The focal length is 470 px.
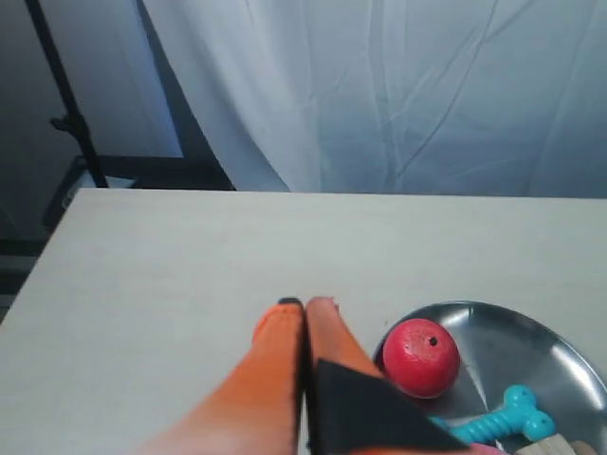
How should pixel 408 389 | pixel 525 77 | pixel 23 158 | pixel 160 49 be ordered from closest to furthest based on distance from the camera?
pixel 408 389, pixel 525 77, pixel 160 49, pixel 23 158

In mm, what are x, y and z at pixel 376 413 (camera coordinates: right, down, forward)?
(11, 30, 69)

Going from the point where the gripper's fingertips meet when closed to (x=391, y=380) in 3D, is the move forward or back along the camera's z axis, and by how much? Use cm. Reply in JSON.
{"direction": "forward", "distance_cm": 38.0}

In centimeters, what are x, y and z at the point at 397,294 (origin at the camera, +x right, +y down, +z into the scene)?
(12.5, 11.4, 60.9)

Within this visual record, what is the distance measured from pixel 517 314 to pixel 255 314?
317 millimetres

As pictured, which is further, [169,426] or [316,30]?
[316,30]

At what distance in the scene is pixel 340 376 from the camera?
0.262 ft

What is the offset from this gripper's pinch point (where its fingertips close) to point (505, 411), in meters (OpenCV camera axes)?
(0.207, 0.179, 0.364)

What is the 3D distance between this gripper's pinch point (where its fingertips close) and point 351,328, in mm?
475

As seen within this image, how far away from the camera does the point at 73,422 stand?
19.95 inches

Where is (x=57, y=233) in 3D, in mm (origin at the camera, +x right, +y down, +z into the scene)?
(-366, 41, 705)

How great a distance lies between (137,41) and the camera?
0.958 m

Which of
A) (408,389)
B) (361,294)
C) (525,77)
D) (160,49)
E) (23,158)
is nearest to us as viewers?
(408,389)

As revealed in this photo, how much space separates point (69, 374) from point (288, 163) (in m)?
0.507

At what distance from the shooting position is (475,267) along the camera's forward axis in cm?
63.5

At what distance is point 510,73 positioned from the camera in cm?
73.8

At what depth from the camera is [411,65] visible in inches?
29.12

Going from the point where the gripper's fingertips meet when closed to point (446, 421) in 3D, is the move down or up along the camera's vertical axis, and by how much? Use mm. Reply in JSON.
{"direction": "down", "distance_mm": 193}

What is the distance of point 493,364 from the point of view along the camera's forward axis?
1.756 ft

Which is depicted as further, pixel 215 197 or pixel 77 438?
pixel 215 197

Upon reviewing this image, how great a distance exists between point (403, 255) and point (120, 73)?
0.742 meters

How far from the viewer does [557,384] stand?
513mm

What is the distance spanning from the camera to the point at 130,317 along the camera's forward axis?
0.597 meters

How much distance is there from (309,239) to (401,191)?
314 mm

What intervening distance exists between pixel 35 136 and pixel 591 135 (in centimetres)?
116.1

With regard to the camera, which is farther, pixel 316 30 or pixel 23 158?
pixel 23 158

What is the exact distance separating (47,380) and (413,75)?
0.659 m
